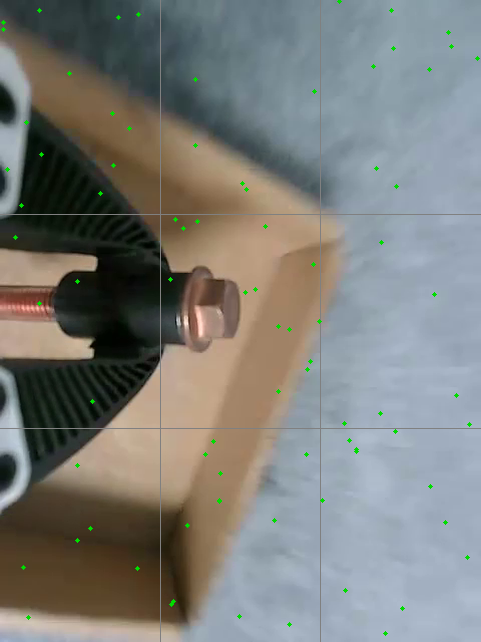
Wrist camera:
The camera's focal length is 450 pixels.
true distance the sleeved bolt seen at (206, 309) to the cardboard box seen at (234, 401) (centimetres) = 8
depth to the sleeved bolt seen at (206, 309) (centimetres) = 11
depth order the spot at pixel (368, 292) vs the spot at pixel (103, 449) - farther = spot at pixel (368, 292)
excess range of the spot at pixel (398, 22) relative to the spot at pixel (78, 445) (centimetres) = 11
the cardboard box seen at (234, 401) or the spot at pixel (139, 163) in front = spot at pixel (139, 163)
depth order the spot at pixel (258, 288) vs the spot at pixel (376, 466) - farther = spot at pixel (376, 466)
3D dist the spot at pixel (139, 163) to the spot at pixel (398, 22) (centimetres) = 14
